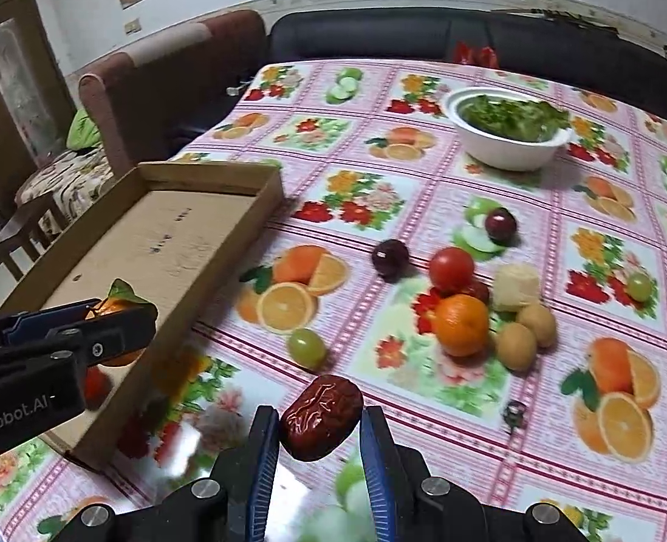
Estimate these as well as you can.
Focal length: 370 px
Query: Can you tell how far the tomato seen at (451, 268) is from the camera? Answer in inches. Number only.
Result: 9.4
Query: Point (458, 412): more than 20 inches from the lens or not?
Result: No.
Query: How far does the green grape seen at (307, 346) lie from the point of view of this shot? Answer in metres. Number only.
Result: 0.218
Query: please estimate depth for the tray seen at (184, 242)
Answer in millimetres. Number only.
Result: 327
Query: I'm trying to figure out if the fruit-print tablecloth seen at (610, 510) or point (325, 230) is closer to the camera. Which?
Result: fruit-print tablecloth seen at (610, 510)
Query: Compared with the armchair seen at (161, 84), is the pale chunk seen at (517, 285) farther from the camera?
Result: No.
